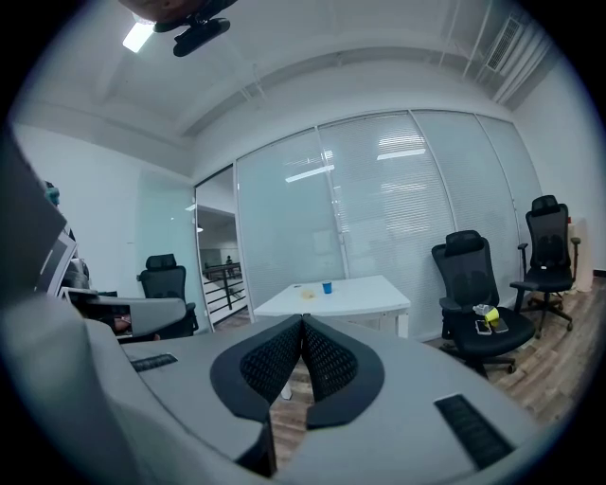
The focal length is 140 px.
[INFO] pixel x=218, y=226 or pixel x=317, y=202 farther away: Pixel x=218, y=226
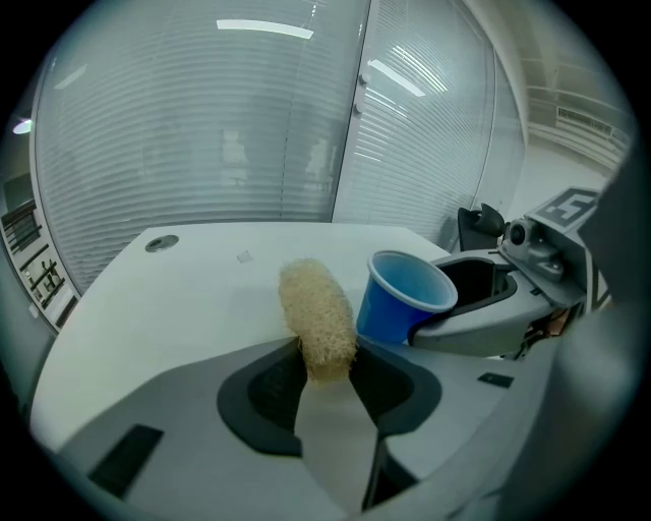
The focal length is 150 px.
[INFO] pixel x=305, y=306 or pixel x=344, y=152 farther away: Pixel x=344, y=152
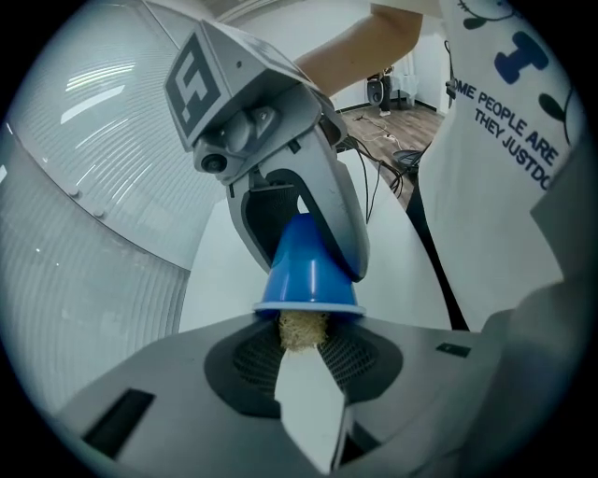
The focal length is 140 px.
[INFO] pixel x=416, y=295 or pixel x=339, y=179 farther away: Pixel x=416, y=295
